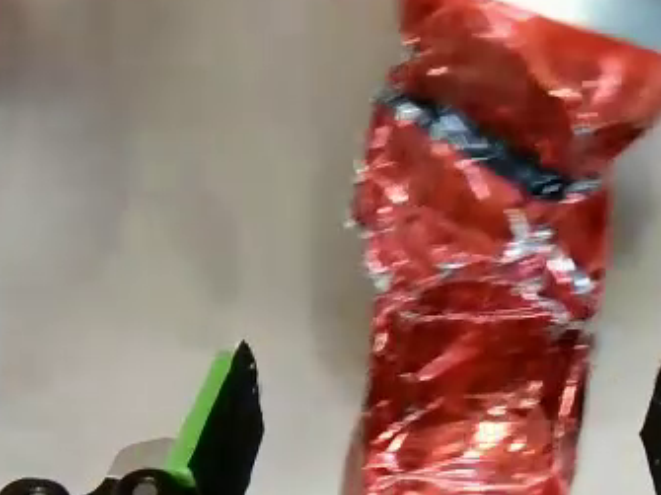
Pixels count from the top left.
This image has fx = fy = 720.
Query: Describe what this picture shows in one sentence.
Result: A shiny, crumpled red object with a dark band across it lies on a pale, blurry surface, with black and green gripper parts visible at the edges.
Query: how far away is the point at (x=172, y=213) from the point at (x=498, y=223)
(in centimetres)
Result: 7.7 cm
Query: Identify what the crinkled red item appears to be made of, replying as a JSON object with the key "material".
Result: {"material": "shiny foil or thin metal"}
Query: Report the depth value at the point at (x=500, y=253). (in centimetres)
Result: 10.6 cm
